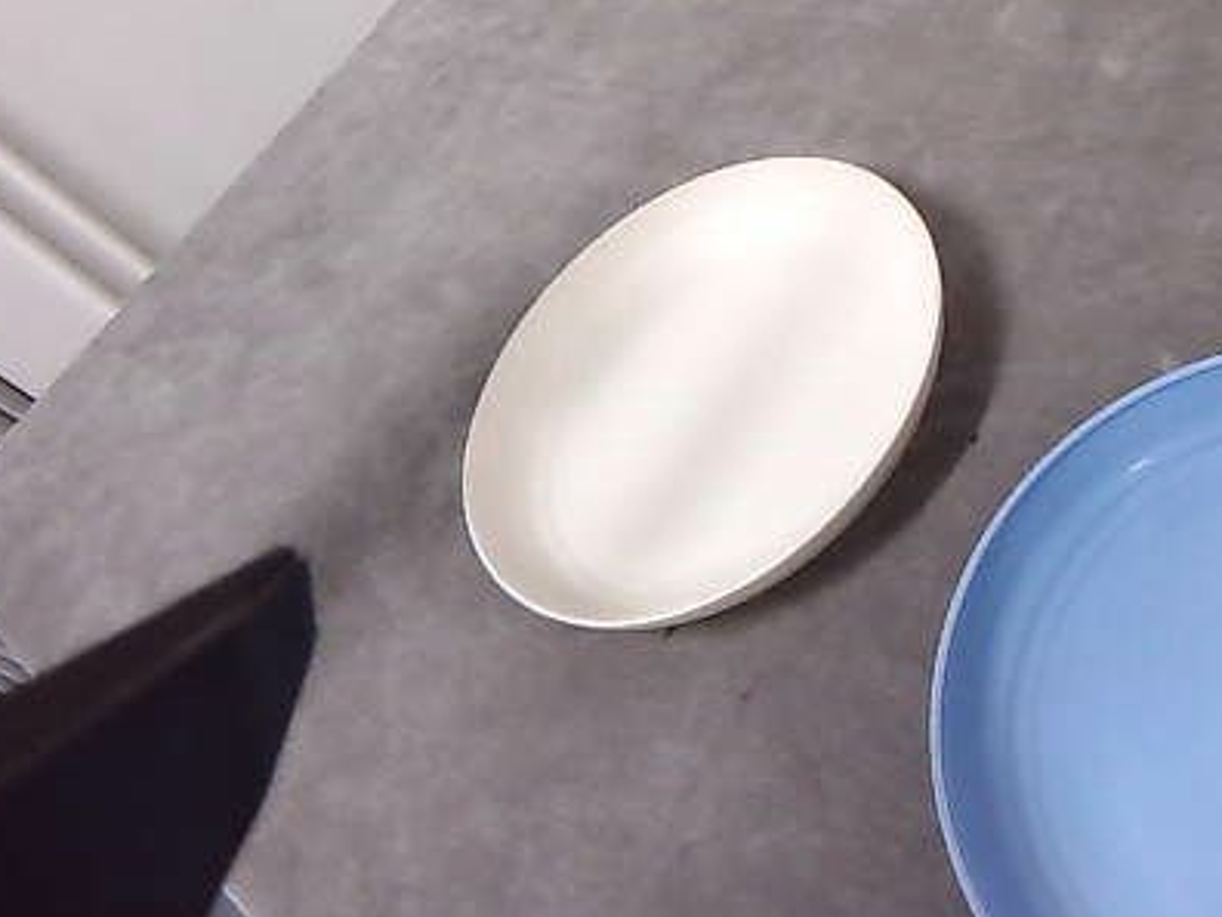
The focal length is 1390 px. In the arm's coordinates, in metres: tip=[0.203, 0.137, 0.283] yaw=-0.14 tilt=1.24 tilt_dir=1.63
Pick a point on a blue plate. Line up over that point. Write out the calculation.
Blue plate: at (1161, 816)
Going straight down, the gripper lands: below the picture
Offset right in the picture ~ -0.040 m
Offset up in the picture ~ 0.091 m
Picture right, in the arm's axes = (cos(yaw), sin(yaw)) = (cos(-0.14), sin(-0.14)) = (0.990, -0.140)
Picture up, in the arm's axes = (-sin(yaw), cos(yaw)) = (0.140, 0.990)
Move = offset right * picture right + offset up * picture up = -0.040 * (0.990, -0.140) + 0.091 * (0.140, 0.990) = (-0.027, 0.096) m
Goal = tip + move = (0.203, 0.137) + (-0.027, 0.096) = (0.176, 0.233) m
Length of the move = sqrt((-0.027)**2 + 0.096**2) = 0.100 m
Lined up already (within 0.02 m)? 0.100 >= 0.02, so no
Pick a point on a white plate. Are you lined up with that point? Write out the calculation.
White plate: at (695, 406)
Going straight down, the gripper lands: below the picture
Offset right in the picture ~ -0.182 m
Offset up in the picture ~ 0.270 m
Picture right, in the arm's axes = (cos(yaw), sin(yaw)) = (cos(-0.14), sin(-0.14)) = (0.990, -0.140)
Picture up, in the arm's axes = (-sin(yaw), cos(yaw)) = (0.140, 0.990)
Move = offset right * picture right + offset up * picture up = -0.182 * (0.990, -0.140) + 0.270 * (0.140, 0.990) = (-0.142, 0.293) m
Goal = tip + move = (0.203, 0.137) + (-0.142, 0.293) = (0.061, 0.430) m
Length of the move = sqrt((-0.142)**2 + 0.293**2) = 0.326 m
Lined up (within 0.02 m)? 0.326 >= 0.02, so no
